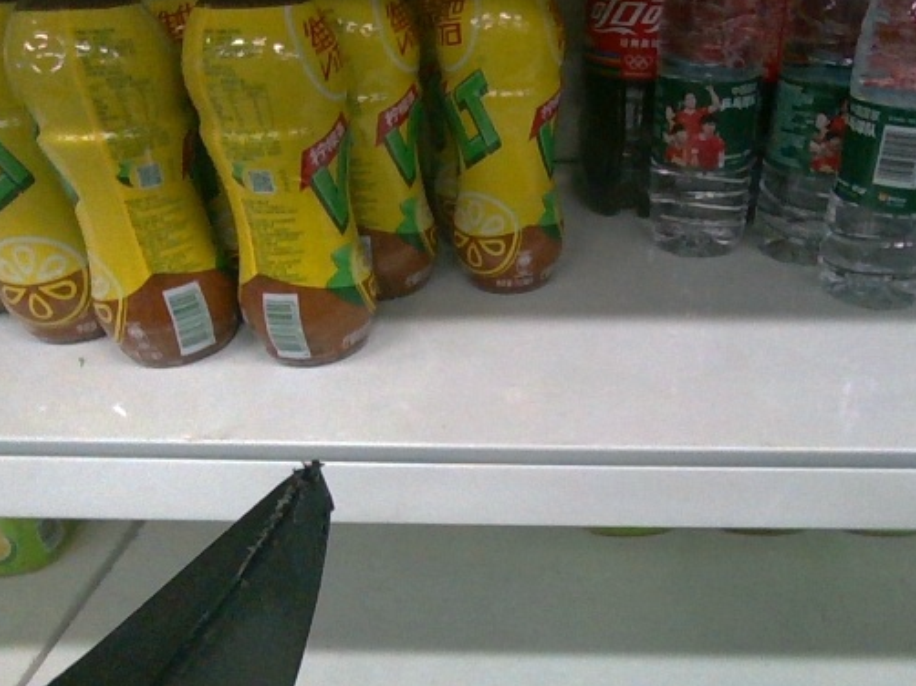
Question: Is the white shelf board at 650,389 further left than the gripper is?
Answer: no

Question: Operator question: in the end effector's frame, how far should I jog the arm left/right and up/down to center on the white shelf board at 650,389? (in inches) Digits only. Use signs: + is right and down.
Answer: (1.5, 5.4)

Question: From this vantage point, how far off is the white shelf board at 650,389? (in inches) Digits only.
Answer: 14.2

